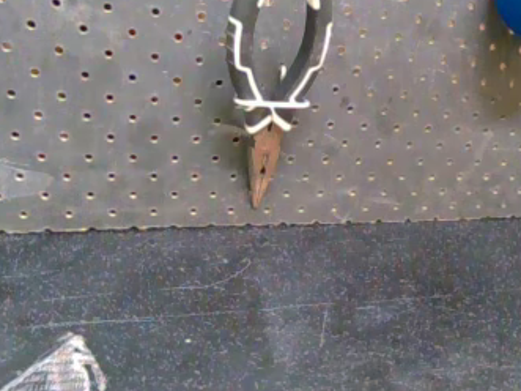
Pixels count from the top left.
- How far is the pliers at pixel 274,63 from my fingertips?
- The gap is 25cm.
